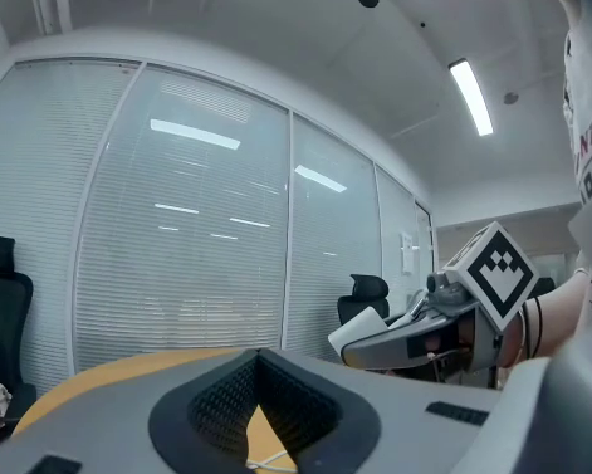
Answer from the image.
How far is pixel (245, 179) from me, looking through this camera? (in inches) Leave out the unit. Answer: 40.2
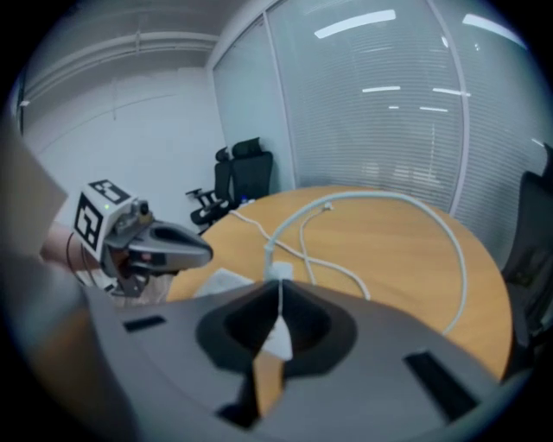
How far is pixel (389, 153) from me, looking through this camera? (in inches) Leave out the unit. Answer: 20.2
